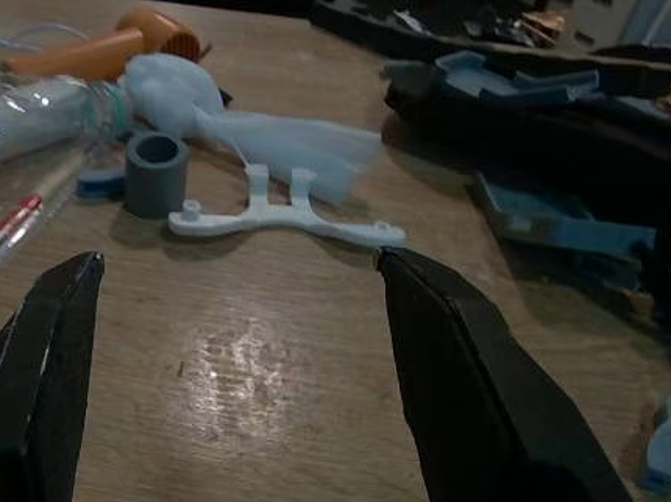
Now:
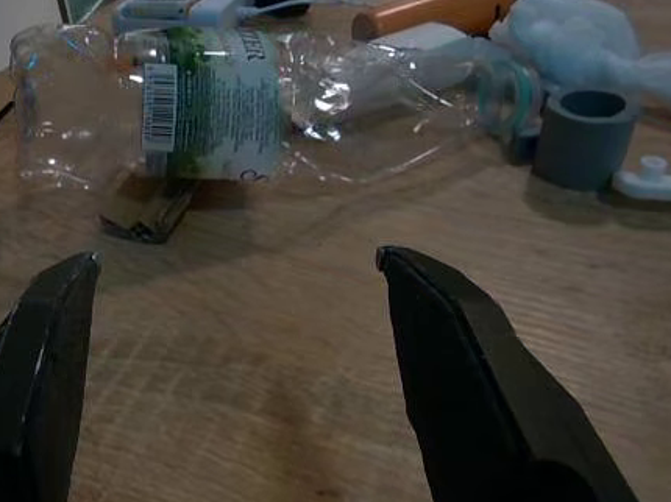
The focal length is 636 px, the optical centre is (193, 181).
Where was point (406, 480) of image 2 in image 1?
out of view
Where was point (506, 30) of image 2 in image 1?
[125, 85]
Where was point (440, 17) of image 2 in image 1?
[75, 69]
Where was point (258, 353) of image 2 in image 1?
out of view
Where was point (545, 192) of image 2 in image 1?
[125, 233]
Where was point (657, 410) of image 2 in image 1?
[140, 423]
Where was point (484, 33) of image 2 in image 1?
[122, 82]
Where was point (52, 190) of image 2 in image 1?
out of view
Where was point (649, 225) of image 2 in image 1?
[193, 261]
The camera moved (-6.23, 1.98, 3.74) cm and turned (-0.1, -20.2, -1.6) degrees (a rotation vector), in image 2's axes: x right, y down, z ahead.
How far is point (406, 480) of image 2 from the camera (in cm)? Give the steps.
Match in image 1: out of view, so can't triangulate
Depth: about 14.7 cm
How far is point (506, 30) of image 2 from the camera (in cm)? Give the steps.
Match in image 1: (125, 85)
Lens distortion: small
With the camera's turn undone = (125, 85) rotated by (0.1, 20.2, 1.6) degrees = (356, 83)
Parallax in x = 356 - 506 = -150 px
Pixels from centre = 356 - 193 = 163 px
Depth = (focal length * move right - pixels from centre * move ahead) / parallax = (636 * (-6.23) - 163 * 3.74) / (-150) = (-3962.28 - 609.62) / (-150) = -4571.9 / (-150) = 30.5 cm
